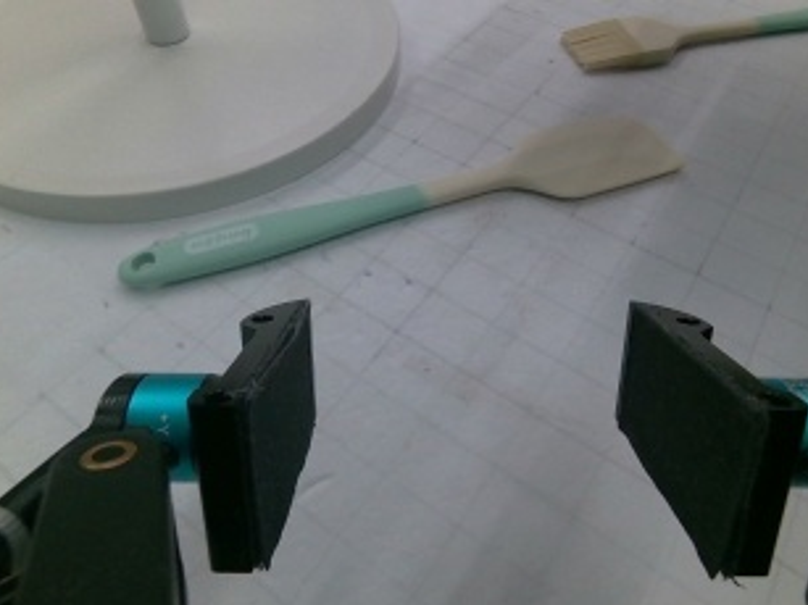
The estimated length of the handle at (243, 243) is 4.2 inches.
The distance separating the spatula at (582, 159) and the handle at (243, 243) is roughly 5.3 inches.
The camera sees the spatula at (582, 159) at a depth of 9.0 inches.
